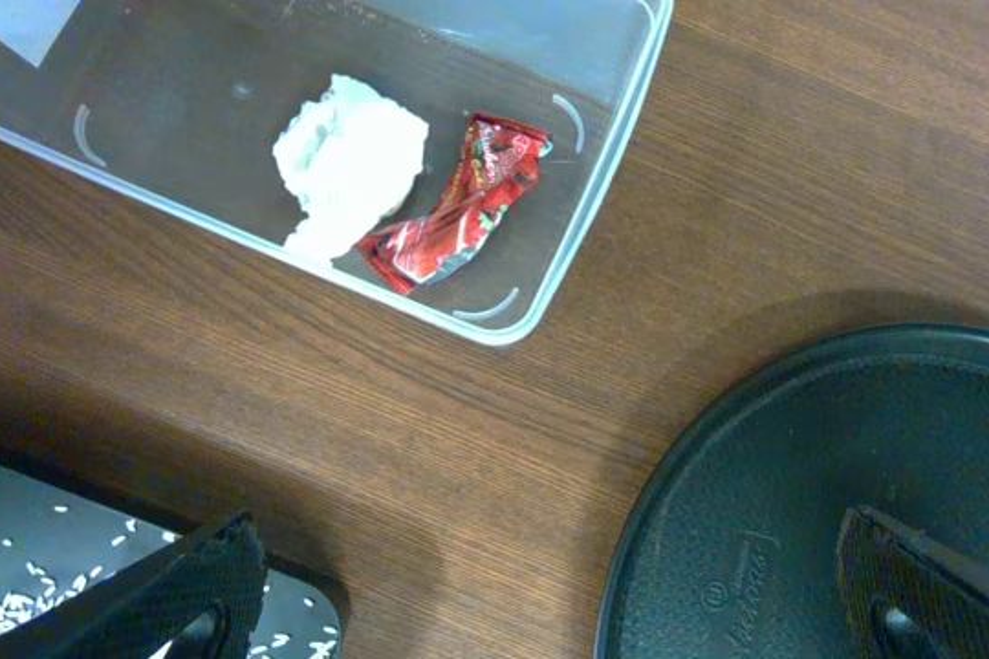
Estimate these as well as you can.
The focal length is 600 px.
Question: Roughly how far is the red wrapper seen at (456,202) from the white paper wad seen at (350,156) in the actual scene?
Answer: 6.1 centimetres

